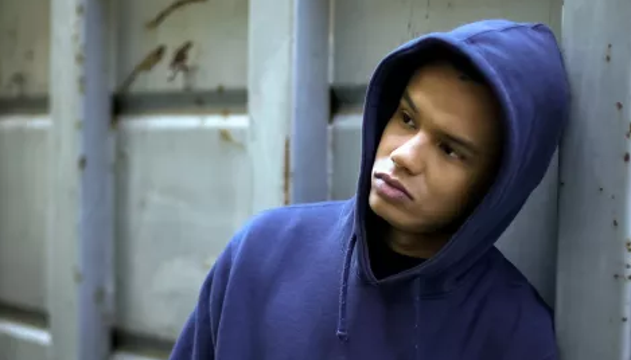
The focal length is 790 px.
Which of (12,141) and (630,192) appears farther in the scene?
(12,141)

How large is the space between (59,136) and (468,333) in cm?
120

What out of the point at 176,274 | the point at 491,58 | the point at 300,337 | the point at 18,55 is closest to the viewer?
the point at 491,58

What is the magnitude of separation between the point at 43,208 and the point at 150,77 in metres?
0.53

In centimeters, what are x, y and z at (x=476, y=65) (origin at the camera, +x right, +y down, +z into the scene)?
(20, -15, 102)

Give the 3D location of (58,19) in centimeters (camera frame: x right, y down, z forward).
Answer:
(-63, -39, 192)

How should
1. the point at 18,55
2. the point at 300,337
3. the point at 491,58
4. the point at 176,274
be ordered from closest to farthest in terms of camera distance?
the point at 491,58, the point at 300,337, the point at 176,274, the point at 18,55

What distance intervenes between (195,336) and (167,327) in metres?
0.52

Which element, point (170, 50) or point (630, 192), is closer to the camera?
point (630, 192)

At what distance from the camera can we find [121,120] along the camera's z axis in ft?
6.31

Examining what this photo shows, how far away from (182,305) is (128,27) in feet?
2.24

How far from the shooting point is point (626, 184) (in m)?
1.17

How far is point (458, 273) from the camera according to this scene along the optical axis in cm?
115

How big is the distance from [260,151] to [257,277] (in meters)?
0.35

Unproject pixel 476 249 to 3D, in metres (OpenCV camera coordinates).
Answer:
(0.23, 0.10, 1.14)

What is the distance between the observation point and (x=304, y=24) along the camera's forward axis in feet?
5.00

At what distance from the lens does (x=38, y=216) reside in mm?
2118

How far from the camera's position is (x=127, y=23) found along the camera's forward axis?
6.29 feet

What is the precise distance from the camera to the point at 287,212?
1334 millimetres

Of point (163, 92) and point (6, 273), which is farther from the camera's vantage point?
point (6, 273)

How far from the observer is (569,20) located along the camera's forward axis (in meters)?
1.23

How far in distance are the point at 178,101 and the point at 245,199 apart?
31cm

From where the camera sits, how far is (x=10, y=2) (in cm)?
219
